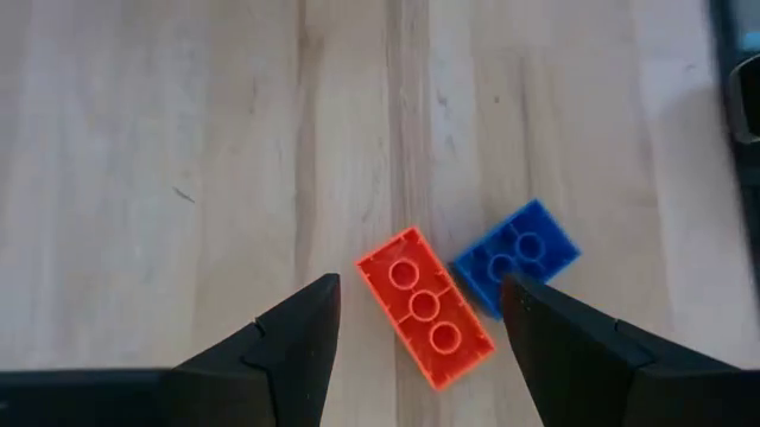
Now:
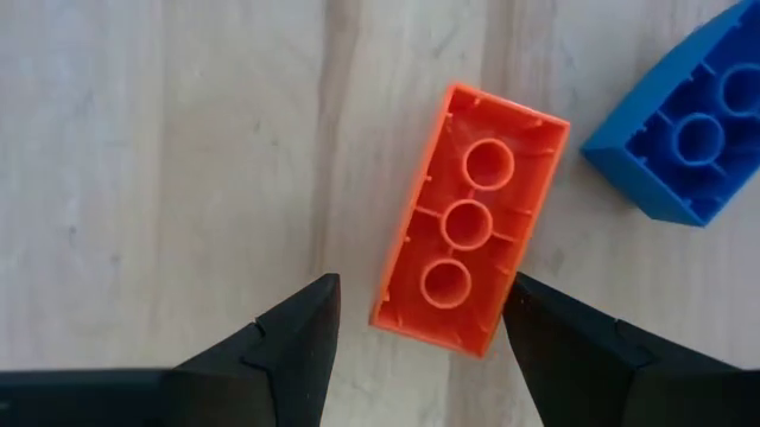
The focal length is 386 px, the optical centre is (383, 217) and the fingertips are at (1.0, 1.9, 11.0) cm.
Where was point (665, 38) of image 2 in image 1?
[497, 199]
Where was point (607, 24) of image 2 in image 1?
[462, 194]
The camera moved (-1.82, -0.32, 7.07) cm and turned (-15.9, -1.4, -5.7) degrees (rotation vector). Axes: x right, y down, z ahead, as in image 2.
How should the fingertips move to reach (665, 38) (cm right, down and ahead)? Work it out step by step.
Same point in image 1: (497, 199)
Lens distortion: small
With the camera's turn undone = (497, 199) rotated by (15.9, 1.4, 5.7) degrees = (520, 100)
Shift in x = 520 − 665 = -145 px
Pixels from centre = 520 − 383 = 137 px
Depth = (focal length × move right − pixels from centre × move ahead) / shift = (386 × (-1.82) − 137 × 7.07) / (-145) = (-702.52 − 968.59) / (-145) = -1671.11 / (-145) = 11.5 cm
Right of the camera = (x − centre x) × depth / focal length = (665 − 383) × 11.5 / 386 = 8.4 cm
Down from the camera = (y − centre y) × depth / focal length = (38 − 217) × 11.5 / 386 = -5.3 cm
From the fingertips = (right, down, depth) − fingertips = (8.4, -5.3, 11.5) − (1.0, 1.9, 11.0) = (7.4, -7.2, 0.5) cm
Is that point where the fingertips would close? no
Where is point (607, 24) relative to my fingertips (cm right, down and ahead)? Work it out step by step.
Same point in image 1: (462, 194)
Lens distortion: small
With the camera's turn undone = (462, 194) rotated by (15.9, 1.4, 5.7) degrees = (484, 91)
Shift in x = 484 − 607 = -123 px
Pixels from centre = 484 − 383 = 101 px
Depth = (focal length × move right − pixels from centre × move ahead) / shift = (386 × (-1.82) − 101 × 7.07) / (-123) = (-702.52 − 714.07) / (-123) = -1416.59 / (-123) = 11.5 cm
Right of the camera = (x − centre x) × depth / focal length = (607 − 383) × 11.5 / 386 = 6.7 cm
Down from the camera = (y − centre y) × depth / focal length = (24 − 217) × 11.5 / 386 = -5.8 cm
From the fingertips = (right, down, depth) − fingertips = (6.7, -5.8, 11.5) − (1.0, 1.9, 11.0) = (5.7, -7.7, 0.5) cm
Is that point where the fingertips would close? no
